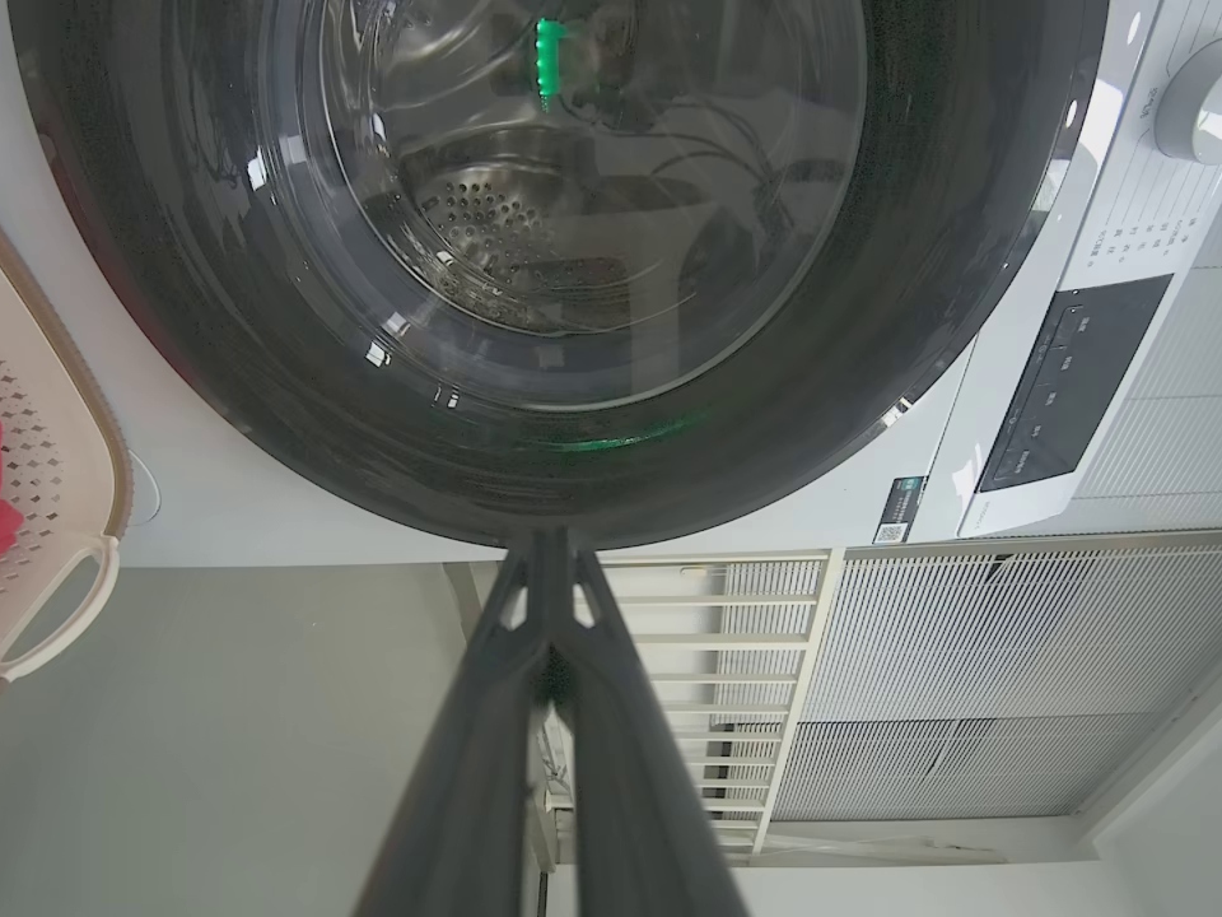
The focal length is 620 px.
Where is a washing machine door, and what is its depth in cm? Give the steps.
Pixel: (243, 320)
Edges: (105, 274), (1012, 274)
Size in pixels = 1012 − 105 = 907 px
Actual size ≈ 47.7 cm
Distance = focal length × actual size / size in pixels = 620 × 47.7 / 907 = 32.6 cm
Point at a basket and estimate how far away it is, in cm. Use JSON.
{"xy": [79, 420], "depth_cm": 41.7}
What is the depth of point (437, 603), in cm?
161.1
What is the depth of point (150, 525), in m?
0.506
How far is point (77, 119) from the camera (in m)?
0.282
